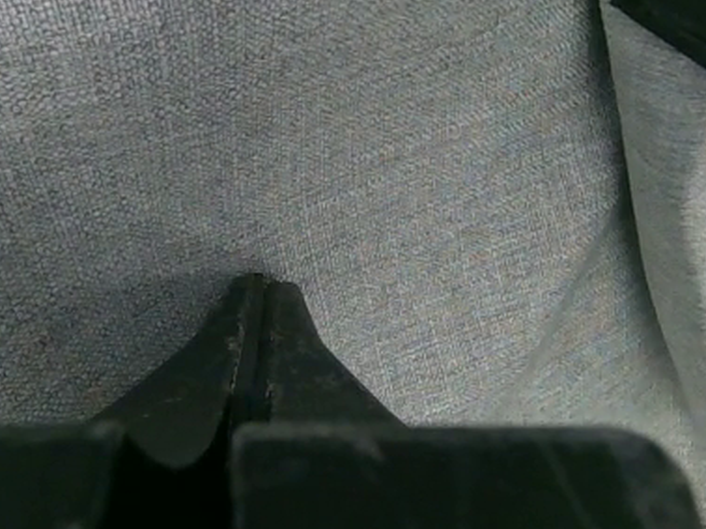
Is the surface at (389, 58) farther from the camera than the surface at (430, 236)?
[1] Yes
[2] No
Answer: [2] No
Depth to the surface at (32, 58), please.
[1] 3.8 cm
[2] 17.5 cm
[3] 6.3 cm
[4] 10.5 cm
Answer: [4] 10.5 cm
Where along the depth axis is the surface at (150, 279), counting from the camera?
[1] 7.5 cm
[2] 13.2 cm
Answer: [2] 13.2 cm
